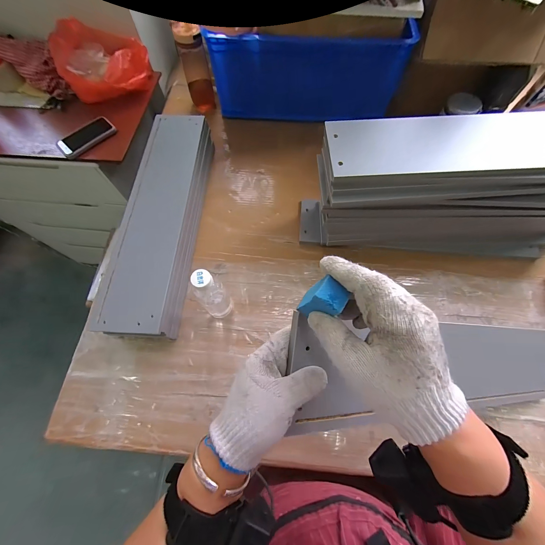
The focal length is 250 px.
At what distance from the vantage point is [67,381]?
0.503m

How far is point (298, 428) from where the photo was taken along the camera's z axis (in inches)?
10.13

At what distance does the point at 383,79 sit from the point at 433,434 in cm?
82.4

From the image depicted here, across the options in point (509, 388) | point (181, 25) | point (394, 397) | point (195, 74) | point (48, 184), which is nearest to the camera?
point (394, 397)

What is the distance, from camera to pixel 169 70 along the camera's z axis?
2.870ft

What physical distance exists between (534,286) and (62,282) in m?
2.185

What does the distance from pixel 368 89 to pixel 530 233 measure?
1.828 ft

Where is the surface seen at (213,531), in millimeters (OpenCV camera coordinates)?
(-52, 230, 220)

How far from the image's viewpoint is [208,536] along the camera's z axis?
0.218m

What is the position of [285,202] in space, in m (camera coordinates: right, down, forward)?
(0.037, -0.191, 0.675)

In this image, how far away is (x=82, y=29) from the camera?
0.676 meters

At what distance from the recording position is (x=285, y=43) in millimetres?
622

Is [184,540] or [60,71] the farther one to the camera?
[60,71]

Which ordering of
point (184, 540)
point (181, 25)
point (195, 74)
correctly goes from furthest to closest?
1. point (195, 74)
2. point (181, 25)
3. point (184, 540)

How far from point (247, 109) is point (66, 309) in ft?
5.695

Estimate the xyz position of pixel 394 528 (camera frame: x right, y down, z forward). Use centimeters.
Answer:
(16.2, 33.9, 32.8)

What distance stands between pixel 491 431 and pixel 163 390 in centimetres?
50.4

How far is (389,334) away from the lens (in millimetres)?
169

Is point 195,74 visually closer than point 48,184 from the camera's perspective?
Yes

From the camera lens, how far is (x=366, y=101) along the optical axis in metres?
0.734

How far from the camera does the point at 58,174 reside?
45.07 inches

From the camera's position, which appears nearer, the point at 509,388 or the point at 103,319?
the point at 103,319

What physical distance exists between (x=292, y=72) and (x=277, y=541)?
0.964 metres
